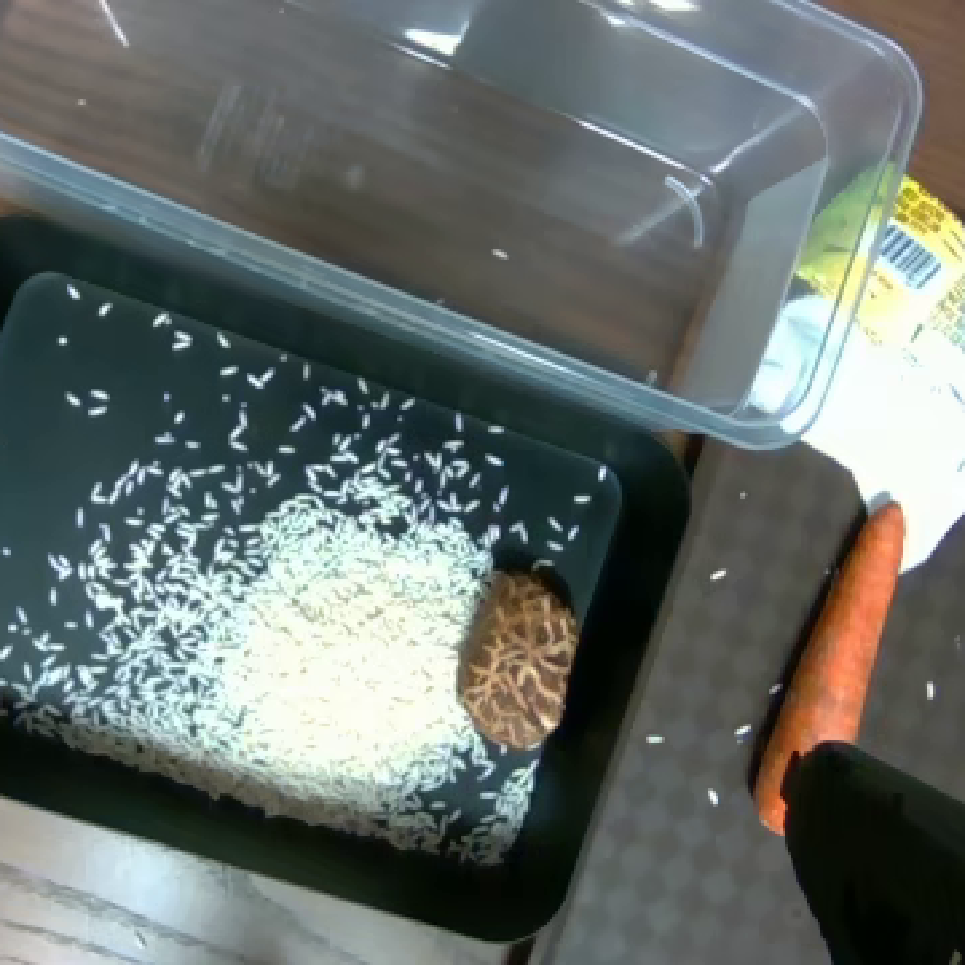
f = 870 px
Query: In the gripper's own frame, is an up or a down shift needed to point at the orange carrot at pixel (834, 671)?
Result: down
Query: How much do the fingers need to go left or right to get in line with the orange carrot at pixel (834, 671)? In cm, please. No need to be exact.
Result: right: 17
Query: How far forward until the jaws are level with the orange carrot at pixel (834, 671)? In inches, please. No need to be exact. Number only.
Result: 8
